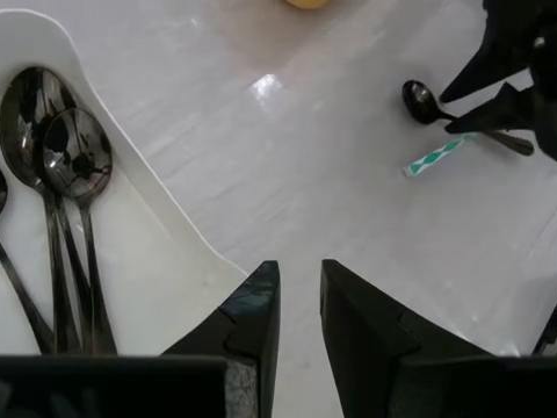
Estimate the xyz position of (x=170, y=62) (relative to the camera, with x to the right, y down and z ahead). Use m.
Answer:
(-0.083, -0.111, 0.282)

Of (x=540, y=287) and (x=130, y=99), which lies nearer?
(x=130, y=99)

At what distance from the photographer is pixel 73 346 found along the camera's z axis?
21.9 cm

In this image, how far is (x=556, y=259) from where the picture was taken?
16.25 inches

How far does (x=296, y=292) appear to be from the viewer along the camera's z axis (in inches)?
11.47

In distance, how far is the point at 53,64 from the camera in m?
0.198

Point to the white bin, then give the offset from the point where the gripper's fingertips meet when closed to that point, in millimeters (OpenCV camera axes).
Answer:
(175, 251), offset (-77, 10, 150)

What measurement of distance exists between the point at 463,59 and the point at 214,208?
321mm

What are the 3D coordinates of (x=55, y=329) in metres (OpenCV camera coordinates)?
(-0.134, 0.072, 0.217)

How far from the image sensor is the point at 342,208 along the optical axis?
320mm

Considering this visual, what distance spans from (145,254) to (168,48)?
0.516 feet

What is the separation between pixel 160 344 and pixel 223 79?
0.664ft

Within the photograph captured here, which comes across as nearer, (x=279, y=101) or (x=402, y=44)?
(x=279, y=101)

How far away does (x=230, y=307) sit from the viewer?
74 mm

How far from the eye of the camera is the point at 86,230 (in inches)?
9.25

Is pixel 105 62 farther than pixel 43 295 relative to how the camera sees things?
Yes

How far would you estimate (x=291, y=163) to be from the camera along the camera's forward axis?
1.012 ft

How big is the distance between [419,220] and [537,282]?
15.9 centimetres
